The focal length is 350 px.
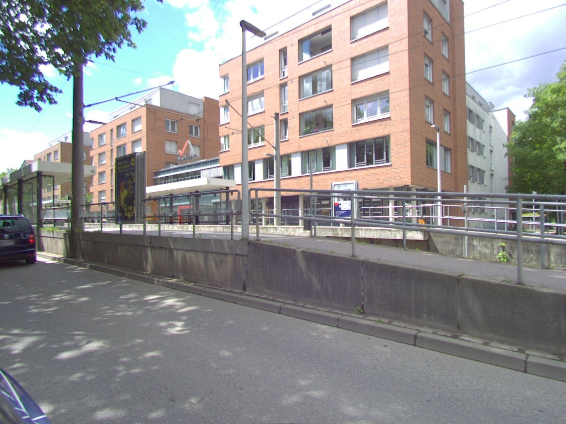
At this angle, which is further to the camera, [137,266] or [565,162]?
[565,162]

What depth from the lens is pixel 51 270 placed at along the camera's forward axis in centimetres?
1062

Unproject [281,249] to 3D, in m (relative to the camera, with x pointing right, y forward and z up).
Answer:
(-0.02, 5.62, -0.58)

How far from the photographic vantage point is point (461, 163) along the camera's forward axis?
27511mm

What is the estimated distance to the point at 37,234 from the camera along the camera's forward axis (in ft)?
34.7

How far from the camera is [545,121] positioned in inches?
1041

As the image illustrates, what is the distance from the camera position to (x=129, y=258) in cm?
933

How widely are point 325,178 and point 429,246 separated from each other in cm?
1294

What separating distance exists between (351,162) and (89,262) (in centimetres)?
1753

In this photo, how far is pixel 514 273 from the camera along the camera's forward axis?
4098 mm

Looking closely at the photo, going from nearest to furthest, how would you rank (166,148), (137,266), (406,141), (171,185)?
(137,266)
(406,141)
(171,185)
(166,148)

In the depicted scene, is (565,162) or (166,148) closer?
(565,162)

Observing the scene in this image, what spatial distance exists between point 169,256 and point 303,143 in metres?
19.7

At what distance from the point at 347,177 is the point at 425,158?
509 cm

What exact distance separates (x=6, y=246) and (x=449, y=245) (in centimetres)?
1359

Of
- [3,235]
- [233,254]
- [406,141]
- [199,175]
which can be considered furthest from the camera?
[199,175]

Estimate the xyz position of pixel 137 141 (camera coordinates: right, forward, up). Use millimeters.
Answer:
(-18408, 45003, 8680)

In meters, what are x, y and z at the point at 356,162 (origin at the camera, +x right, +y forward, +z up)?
(4.94, 23.77, 3.24)

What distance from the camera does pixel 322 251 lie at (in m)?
5.36

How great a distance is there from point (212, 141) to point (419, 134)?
113 ft

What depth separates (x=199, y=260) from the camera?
712 centimetres

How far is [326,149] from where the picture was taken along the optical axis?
2567 cm

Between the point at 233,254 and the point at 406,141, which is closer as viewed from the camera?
the point at 233,254
